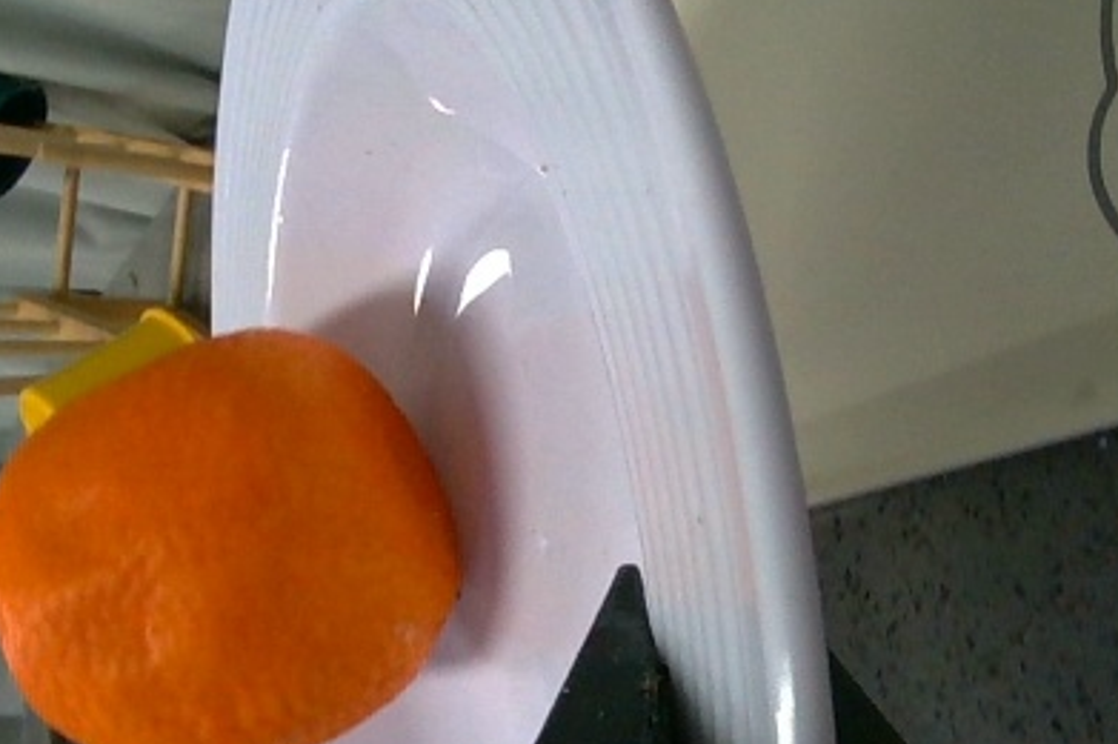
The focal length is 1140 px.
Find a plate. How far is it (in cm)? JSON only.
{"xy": [473, 181], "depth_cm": 16.5}
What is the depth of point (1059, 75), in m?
0.200
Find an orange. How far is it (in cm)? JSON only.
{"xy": [218, 547], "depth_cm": 15.1}
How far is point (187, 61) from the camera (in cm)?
62.0
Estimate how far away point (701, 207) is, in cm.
7.0
